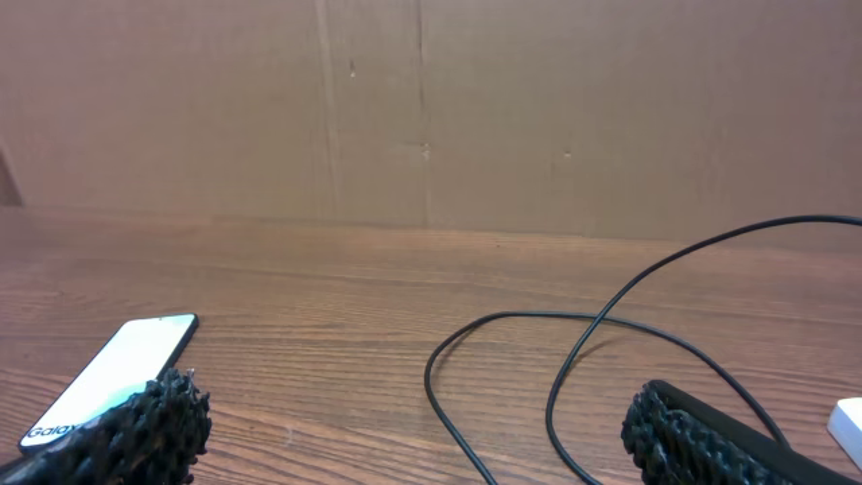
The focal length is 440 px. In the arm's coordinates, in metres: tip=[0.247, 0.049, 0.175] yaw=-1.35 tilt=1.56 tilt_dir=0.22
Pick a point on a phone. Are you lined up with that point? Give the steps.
Phone: pixel (142, 350)
Spot straight below the gripper: below the picture
Gap right in the picture ≈ -0.275 m
Gap up in the picture ≈ 0.248 m
Picture right, in the arm's axes = (cos(yaw), sin(yaw)) = (cos(-1.35), sin(-1.35)) = (0.219, -0.976)
Picture up, in the arm's axes = (-sin(yaw), cos(yaw)) = (0.976, 0.219)
Move = gap right * picture right + gap up * picture up = -0.275 * (0.219, -0.976) + 0.248 * (0.976, 0.219) = (0.182, 0.323) m
Goal = tip + move = (0.247, 0.049) + (0.182, 0.323) = (0.429, 0.372) m
Length of the move = sqrt(0.182^2 + 0.323^2) = 0.371 m
Lined up (within 0.02 m)? 0.371 >= 0.02, so no
